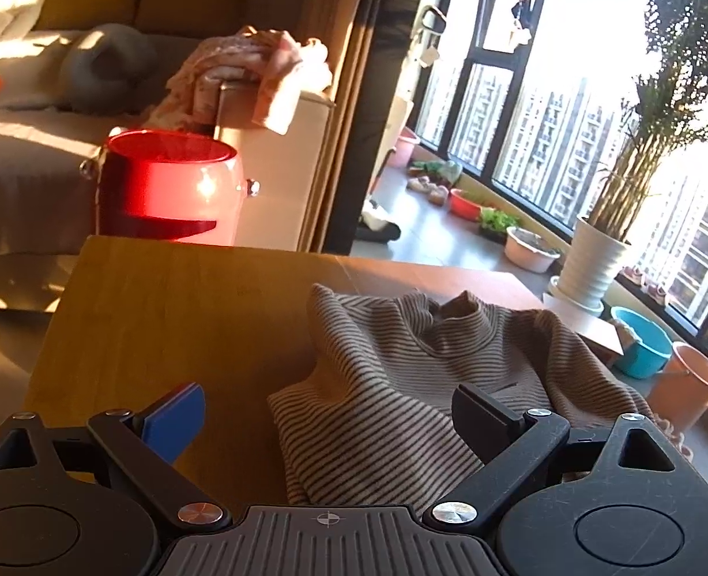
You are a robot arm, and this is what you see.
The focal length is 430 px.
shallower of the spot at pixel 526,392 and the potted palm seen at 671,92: spot at pixel 526,392
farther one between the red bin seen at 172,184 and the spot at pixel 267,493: red bin seen at 172,184
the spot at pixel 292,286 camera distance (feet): 1.3
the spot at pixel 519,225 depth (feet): 8.6
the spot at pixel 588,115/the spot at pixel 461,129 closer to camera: spot at pixel 588,115
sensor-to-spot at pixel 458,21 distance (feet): 10.9
